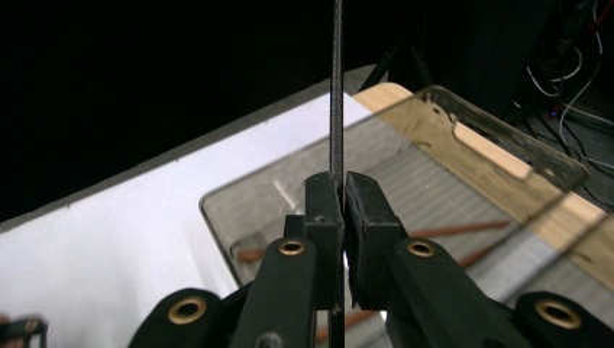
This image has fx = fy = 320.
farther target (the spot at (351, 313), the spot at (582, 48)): the spot at (582, 48)
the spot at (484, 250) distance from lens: 27 cm
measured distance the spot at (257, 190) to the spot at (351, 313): 13 cm
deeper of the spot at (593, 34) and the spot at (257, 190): the spot at (593, 34)
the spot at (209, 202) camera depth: 25 cm
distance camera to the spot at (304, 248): 7 cm
